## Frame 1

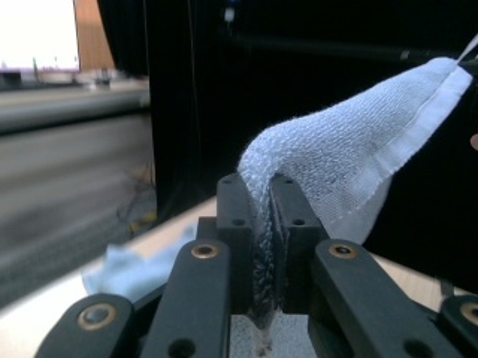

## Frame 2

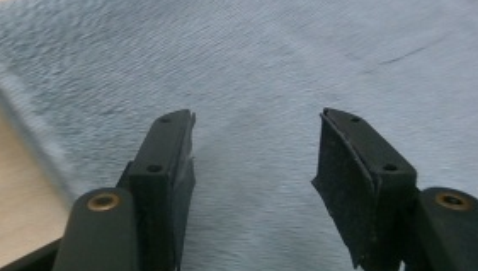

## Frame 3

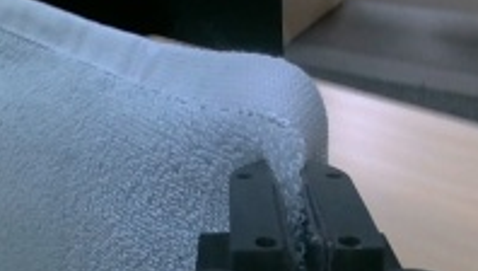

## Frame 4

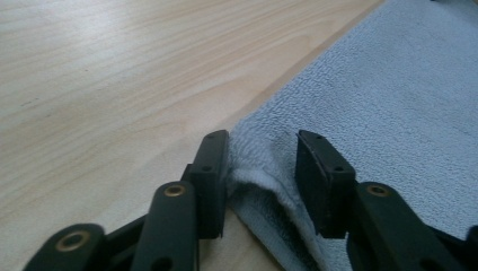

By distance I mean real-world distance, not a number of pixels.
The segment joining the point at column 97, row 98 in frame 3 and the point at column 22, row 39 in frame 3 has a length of 0.2 ft.
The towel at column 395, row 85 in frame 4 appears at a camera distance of 0.6 ft.
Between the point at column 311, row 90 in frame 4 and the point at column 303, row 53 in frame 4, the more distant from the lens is the point at column 303, row 53 in frame 4.
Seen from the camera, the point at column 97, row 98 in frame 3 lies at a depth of 0.6 ft.
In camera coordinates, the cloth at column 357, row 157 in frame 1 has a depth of 0.5 ft.
